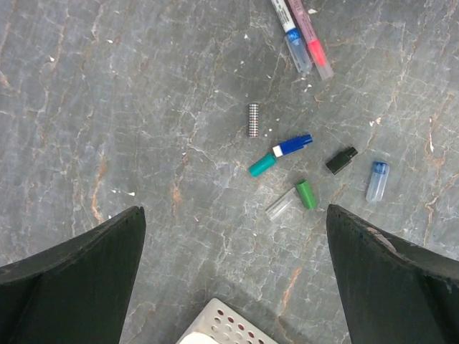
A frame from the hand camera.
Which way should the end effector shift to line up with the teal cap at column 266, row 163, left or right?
right
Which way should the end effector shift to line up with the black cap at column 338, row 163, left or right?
right
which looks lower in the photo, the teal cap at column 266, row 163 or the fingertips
the fingertips
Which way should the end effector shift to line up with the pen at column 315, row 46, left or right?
right
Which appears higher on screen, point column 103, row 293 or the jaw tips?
the jaw tips
